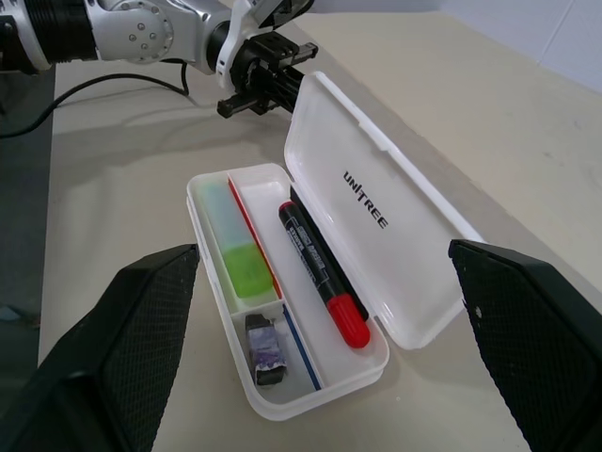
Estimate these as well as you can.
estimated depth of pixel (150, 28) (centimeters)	29.6
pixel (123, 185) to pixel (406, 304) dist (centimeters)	24.6
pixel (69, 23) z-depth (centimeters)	27.1
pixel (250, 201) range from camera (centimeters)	32.3
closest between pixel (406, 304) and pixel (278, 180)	pixel (406, 304)
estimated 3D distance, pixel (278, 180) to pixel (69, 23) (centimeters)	19.9
